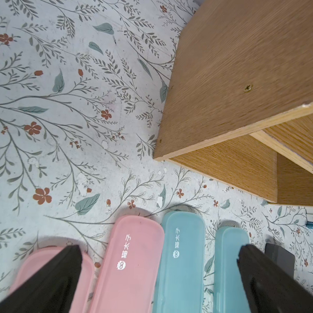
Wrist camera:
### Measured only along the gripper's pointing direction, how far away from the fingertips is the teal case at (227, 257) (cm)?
13.4 centimetres

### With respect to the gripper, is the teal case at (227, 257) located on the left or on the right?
Right

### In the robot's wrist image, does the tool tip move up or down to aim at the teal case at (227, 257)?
Down

